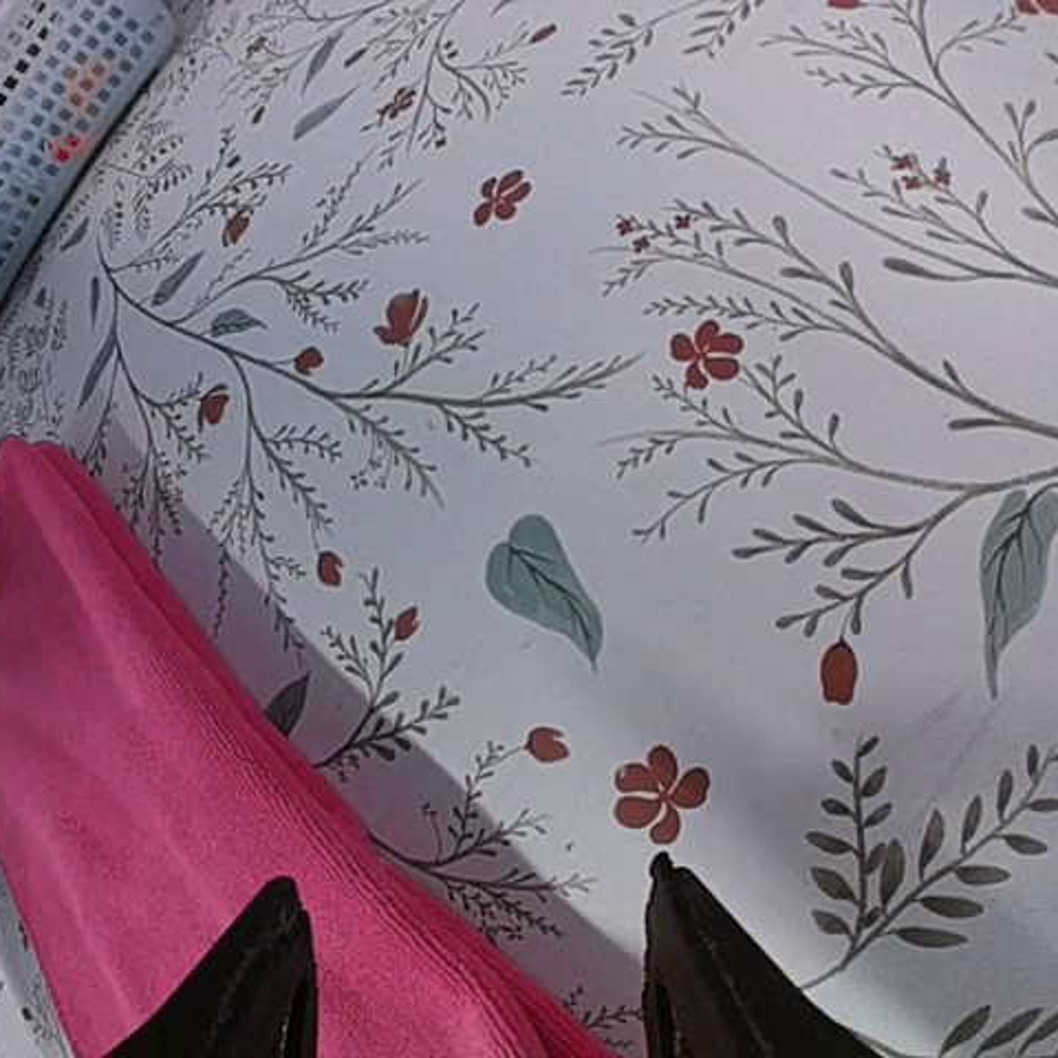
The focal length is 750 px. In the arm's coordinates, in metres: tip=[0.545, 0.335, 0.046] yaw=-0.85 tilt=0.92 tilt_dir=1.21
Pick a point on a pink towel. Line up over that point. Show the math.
Pink towel: pixel (139, 794)
Where the gripper would land: (588, 875)
Offset right in the picture ≈ -0.112 m
Offset up in the picture ≈ 0.012 m
Picture right, in the arm's axes = (cos(yaw), sin(yaw)) = (cos(-0.85), sin(-0.85)) = (0.660, -0.751)
Picture up, in the arm's axes = (-sin(yaw), cos(yaw)) = (0.751, 0.660)
Move = offset right × picture right + offset up × picture up = -0.112 × (0.660, -0.751) + 0.012 × (0.751, 0.660) = (-0.065, 0.092) m
Goal = tip + move = (0.545, 0.335) + (-0.065, 0.092) = (0.480, 0.427) m
Distance to move = √((-0.065)² + 0.092²) = 0.113 m
Lined up to begin with (within 0.02 m)? 0.113 ≥ 0.02, so no
